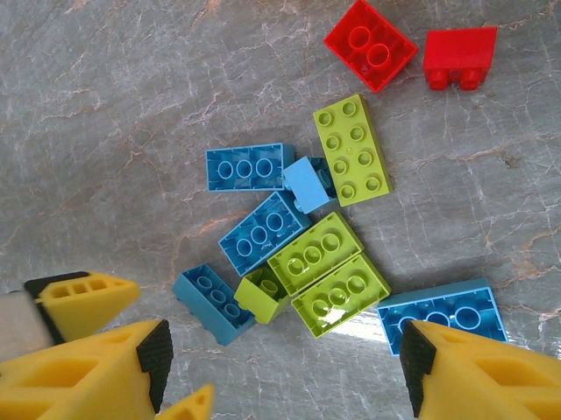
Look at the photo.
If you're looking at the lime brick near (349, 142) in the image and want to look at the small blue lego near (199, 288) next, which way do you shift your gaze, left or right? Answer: left
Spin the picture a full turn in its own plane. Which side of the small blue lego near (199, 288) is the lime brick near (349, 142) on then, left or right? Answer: right
